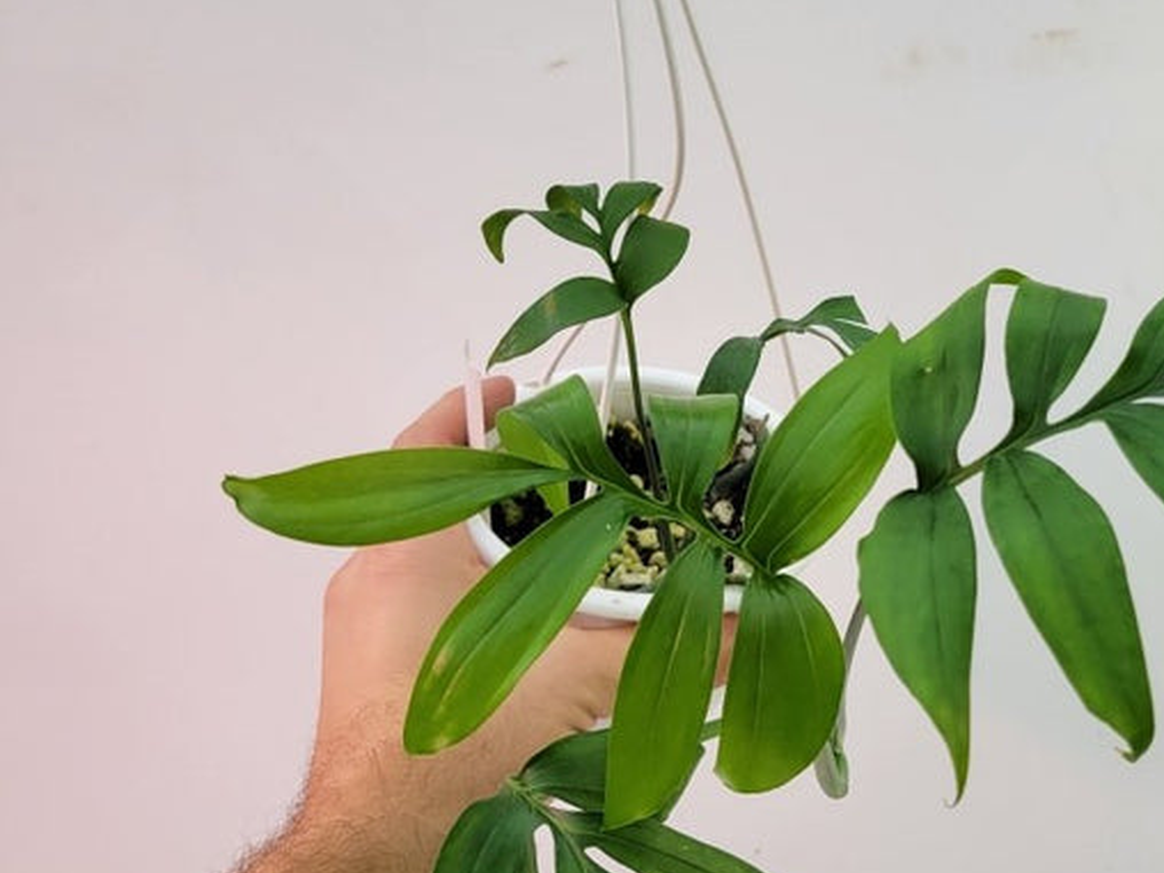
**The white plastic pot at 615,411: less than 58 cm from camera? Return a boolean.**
False

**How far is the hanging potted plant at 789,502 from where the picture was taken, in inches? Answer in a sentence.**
From where the picture was taken, the hanging potted plant at 789,502 is about 33.5 in away.

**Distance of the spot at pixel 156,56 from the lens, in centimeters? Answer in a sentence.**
The camera is separated from the spot at pixel 156,56 by 137.5 cm.

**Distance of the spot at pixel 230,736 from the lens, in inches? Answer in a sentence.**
From where the picture was taken, the spot at pixel 230,736 is about 50.9 in away.

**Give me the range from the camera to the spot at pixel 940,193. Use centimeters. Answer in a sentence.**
The estimated depth of the spot at pixel 940,193 from the camera is 134.6 cm.

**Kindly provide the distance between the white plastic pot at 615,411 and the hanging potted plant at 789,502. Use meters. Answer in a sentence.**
The actual distance between the white plastic pot at 615,411 and the hanging potted plant at 789,502 is close to 0.291 m.

